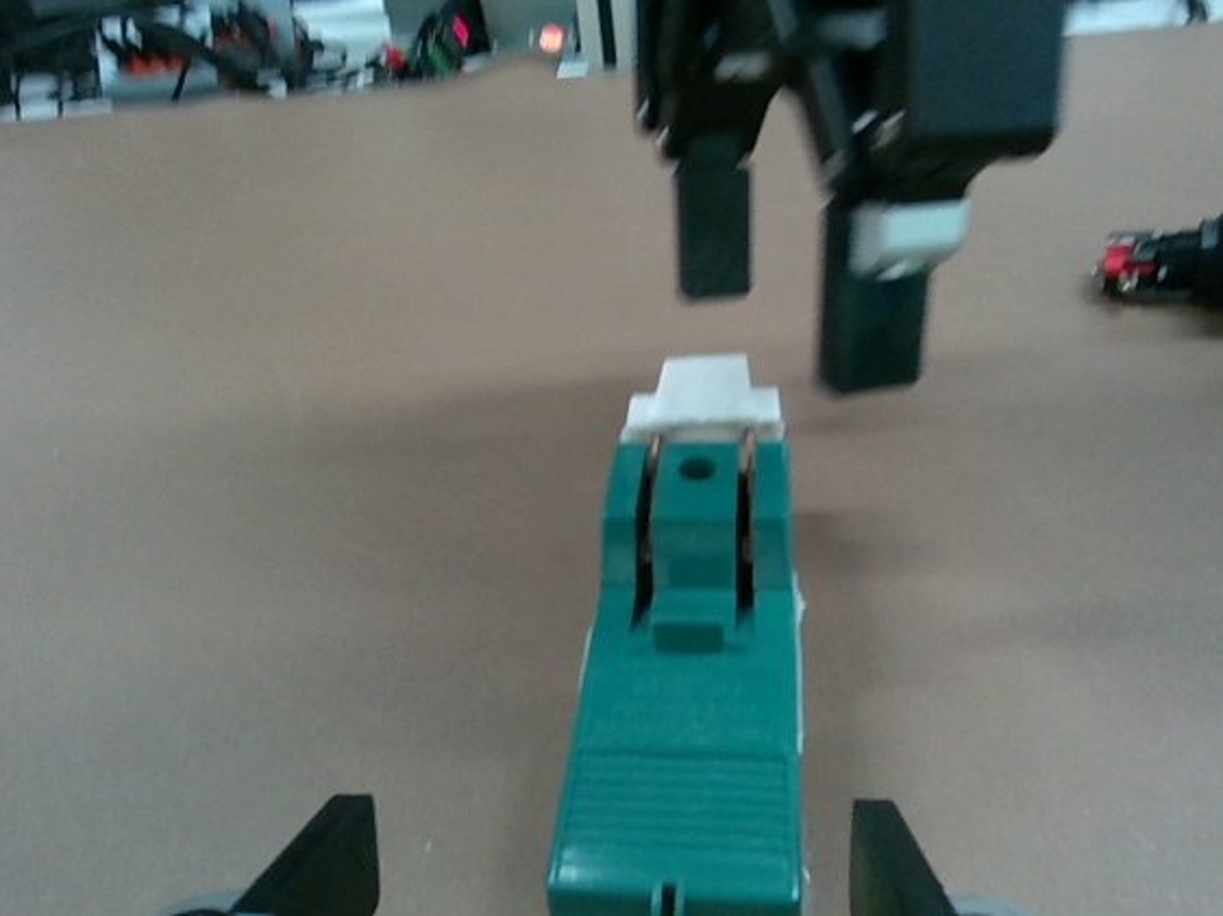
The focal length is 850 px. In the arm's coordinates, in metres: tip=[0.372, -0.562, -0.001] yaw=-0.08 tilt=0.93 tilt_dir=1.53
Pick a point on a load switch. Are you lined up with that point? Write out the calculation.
Load switch: at (684, 729)
Going straight down, the gripper lands at: (613, 850)
Gap right in the image ≈ 0.015 m
Gap up in the image ≈ 0.013 m
Image right, in the arm's axes = (cos(yaw), sin(yaw)) = (cos(-0.08), sin(-0.08)) = (0.997, -0.080)
Image up, in the arm's axes = (-sin(yaw), cos(yaw)) = (0.080, 0.997)
Move = gap right × image right + gap up × image up = 0.015 × (0.997, -0.080) + 0.013 × (0.080, 0.997) = (0.016, 0.012) m
New position = tip + move = (0.372, -0.562) + (0.016, 0.012) = (0.388, -0.550) m
Distance to move = √(0.016² + 0.012²) = 0.02000 m
Lined up (within 0.02 m)? 0.02000 ≥ 0.02, so no
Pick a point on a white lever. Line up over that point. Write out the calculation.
White lever: at (703, 397)
Going straight down, the gripper lands at: (613, 850)
Gap right in the image ≈ 0.023 m
Gap up in the image ≈ 0.098 m
Image right, in the arm's axes = (cos(yaw), sin(yaw)) = (cos(-0.08), sin(-0.08)) = (0.997, -0.080)
Image up, in the arm's axes = (-sin(yaw), cos(yaw)) = (0.080, 0.997)
Move = gap right × image right + gap up × image up = 0.023 × (0.997, -0.080) + 0.098 × (0.080, 0.997) = (0.031, 0.096) m
New position = tip + move = (0.372, -0.562) + (0.031, 0.096) = (0.403, -0.466) m
Distance to move = √(0.031² + 0.096²) = 0.101 m
Lined up before the move (within 0.02 m)? 0.101 ≥ 0.02, so no
